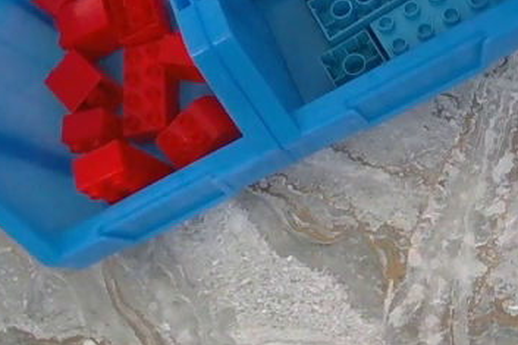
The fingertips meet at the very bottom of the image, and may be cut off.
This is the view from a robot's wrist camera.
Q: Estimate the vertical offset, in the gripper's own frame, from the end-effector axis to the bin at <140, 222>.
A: down 4.5 inches
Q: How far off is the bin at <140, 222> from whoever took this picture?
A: about 12.7 inches
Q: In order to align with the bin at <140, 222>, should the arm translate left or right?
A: left
